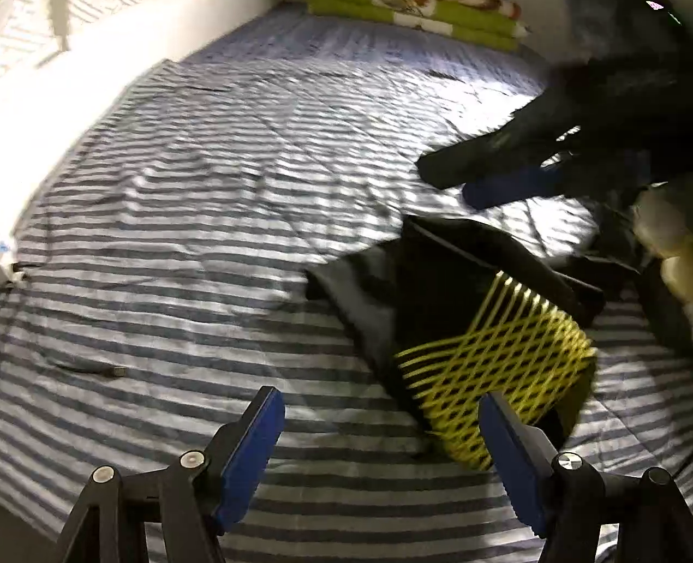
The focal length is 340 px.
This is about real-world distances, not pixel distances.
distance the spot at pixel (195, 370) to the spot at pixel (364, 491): 6.8 inches
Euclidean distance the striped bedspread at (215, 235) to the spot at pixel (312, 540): 12.2 inches
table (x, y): not visible
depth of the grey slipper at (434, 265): not in frame
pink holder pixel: not in frame
